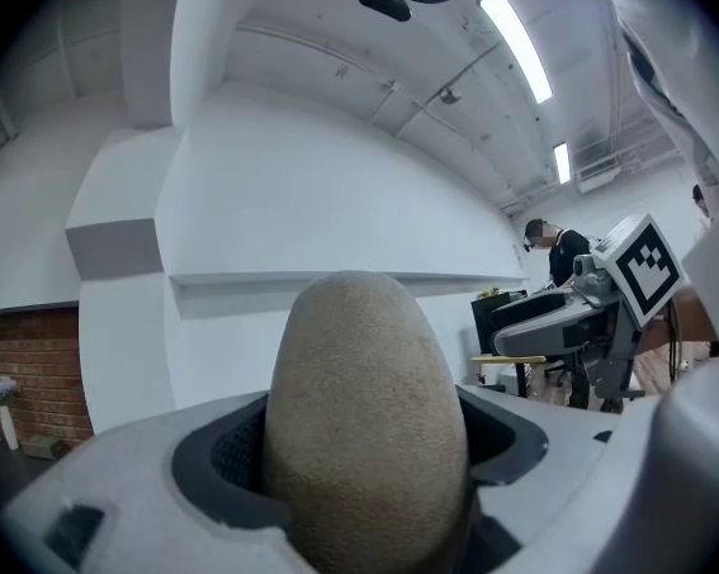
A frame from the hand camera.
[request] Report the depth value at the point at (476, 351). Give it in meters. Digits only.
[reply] 1.693
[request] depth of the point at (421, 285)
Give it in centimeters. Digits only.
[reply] 151.3
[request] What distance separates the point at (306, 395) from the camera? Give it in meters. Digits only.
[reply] 0.062
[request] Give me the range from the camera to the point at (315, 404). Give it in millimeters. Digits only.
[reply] 60
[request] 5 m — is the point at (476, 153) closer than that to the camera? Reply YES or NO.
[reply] YES
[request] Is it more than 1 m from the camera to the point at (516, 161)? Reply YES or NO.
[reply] YES
